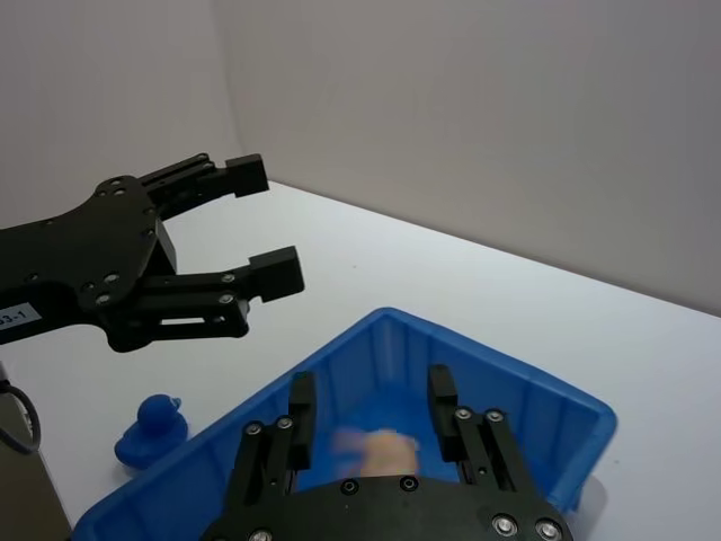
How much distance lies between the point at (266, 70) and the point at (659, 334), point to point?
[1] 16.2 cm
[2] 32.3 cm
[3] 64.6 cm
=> [3] 64.6 cm
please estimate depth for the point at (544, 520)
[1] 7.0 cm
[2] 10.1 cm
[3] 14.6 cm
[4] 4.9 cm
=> [2] 10.1 cm
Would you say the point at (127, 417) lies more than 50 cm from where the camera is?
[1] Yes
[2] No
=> [2] No
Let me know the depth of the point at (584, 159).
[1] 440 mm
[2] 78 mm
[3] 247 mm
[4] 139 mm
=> [1] 440 mm
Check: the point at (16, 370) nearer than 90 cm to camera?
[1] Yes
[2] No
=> [1] Yes
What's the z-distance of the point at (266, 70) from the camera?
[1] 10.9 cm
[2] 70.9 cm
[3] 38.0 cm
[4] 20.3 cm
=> [2] 70.9 cm
